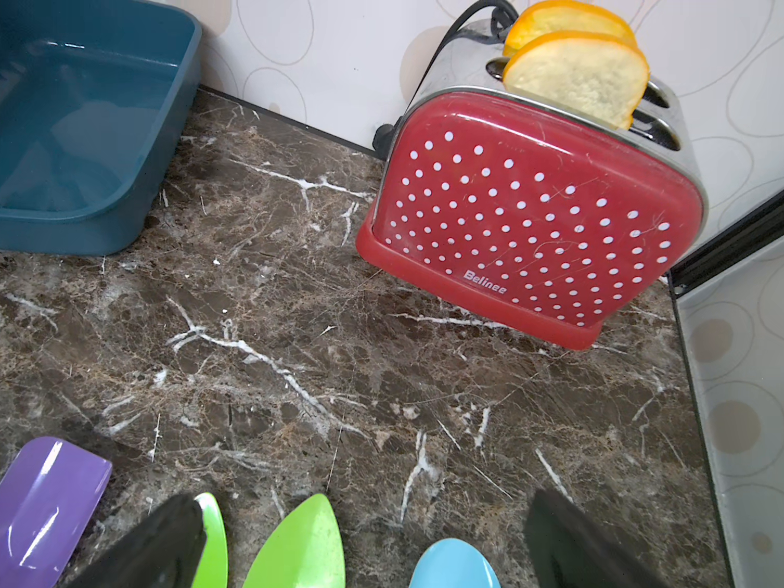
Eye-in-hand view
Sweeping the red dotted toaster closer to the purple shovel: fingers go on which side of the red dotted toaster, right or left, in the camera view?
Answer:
right
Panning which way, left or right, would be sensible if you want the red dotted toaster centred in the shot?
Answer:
right
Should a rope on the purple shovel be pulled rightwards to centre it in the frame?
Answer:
yes
